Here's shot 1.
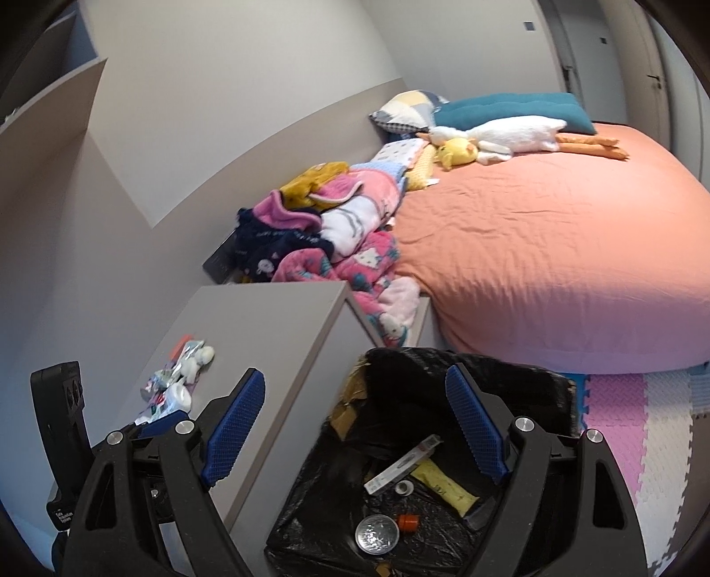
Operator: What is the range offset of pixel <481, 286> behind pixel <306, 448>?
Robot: Approximately 0.346 metres
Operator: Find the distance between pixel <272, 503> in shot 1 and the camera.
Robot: Approximately 0.268 metres
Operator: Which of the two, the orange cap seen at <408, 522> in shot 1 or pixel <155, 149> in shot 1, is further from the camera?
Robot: Pixel <155, 149> in shot 1
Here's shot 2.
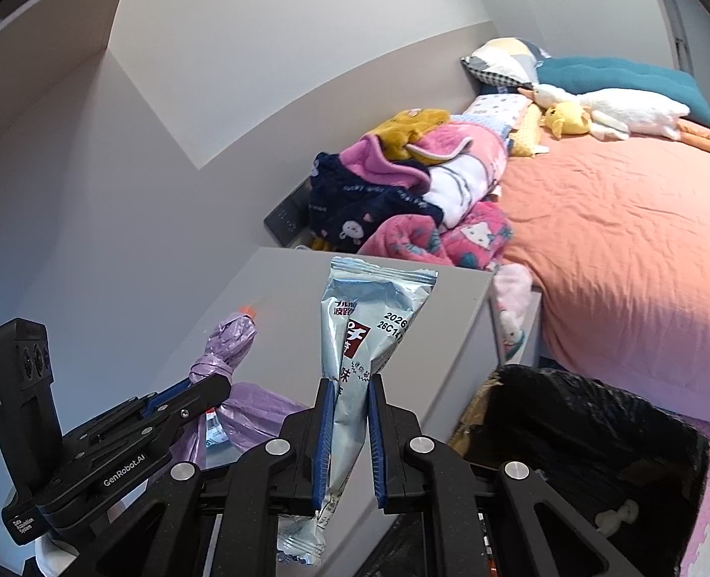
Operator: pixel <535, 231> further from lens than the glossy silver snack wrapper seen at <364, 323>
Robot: Yes
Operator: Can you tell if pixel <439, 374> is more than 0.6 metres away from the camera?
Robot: No
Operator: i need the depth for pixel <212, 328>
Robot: Approximately 0.519 metres
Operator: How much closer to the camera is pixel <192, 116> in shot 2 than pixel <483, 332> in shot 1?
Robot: 0.266 metres
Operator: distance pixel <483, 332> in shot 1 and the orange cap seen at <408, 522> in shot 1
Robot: Approximately 0.570 metres
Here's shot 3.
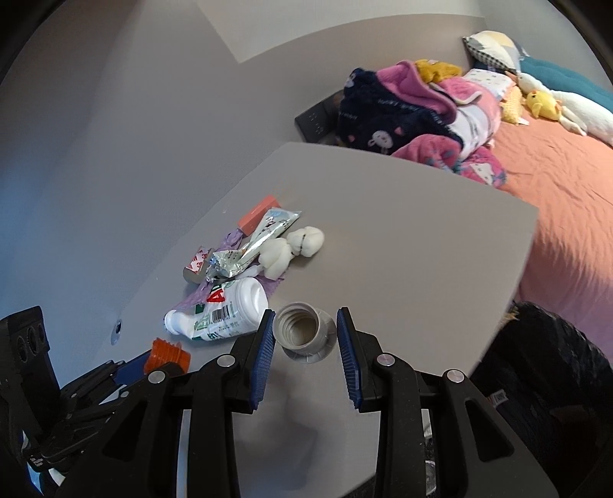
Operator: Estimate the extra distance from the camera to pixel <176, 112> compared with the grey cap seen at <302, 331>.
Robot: Approximately 0.204 metres
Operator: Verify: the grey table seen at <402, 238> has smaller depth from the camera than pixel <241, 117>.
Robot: Yes
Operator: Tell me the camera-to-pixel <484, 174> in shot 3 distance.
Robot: Approximately 0.408 metres
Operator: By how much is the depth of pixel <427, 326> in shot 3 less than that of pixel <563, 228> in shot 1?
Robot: 0.474 metres
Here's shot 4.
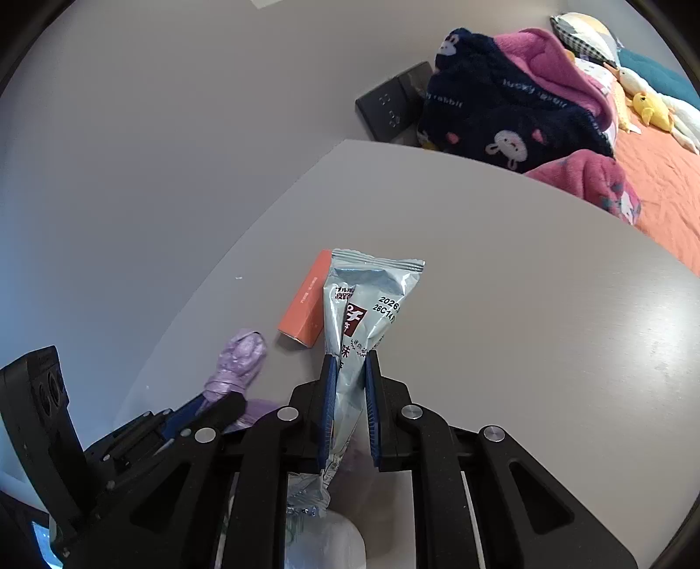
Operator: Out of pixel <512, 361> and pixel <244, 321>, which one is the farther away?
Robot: Pixel <244, 321>
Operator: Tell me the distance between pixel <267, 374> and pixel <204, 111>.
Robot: Approximately 0.259 metres
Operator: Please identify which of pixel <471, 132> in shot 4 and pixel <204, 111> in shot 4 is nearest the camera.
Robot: Pixel <204, 111> in shot 4
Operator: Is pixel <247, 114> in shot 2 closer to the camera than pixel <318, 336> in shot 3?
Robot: No
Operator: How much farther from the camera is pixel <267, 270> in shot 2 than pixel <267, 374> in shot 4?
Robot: 0.379 metres
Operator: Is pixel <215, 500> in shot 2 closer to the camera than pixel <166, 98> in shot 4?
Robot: Yes
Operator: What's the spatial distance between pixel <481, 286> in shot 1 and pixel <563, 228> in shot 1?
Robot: Approximately 0.353 metres
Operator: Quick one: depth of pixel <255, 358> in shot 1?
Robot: Approximately 0.371 metres
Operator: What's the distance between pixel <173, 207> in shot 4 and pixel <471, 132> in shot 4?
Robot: Approximately 0.358 metres
